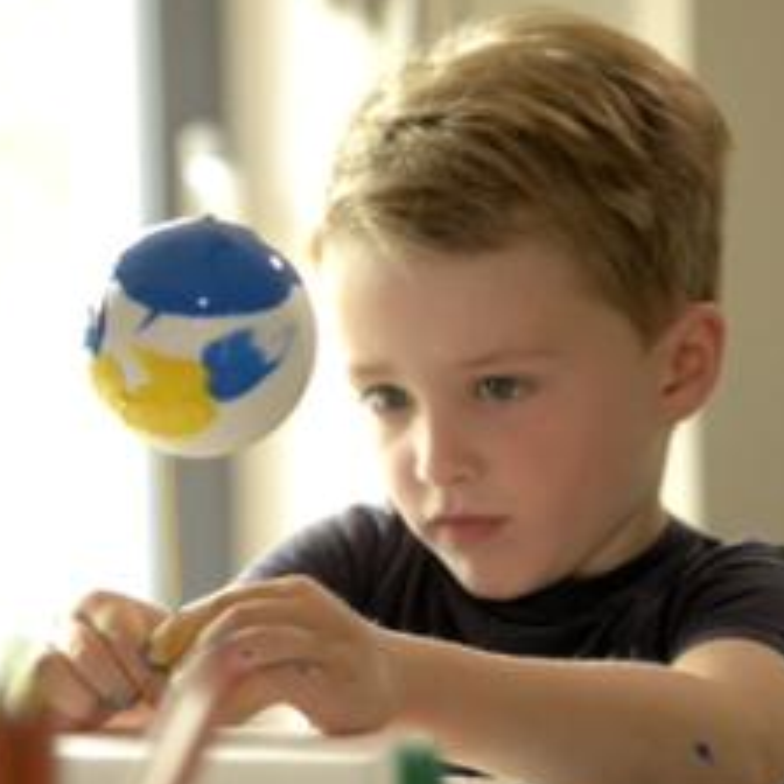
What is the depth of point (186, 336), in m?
1.69
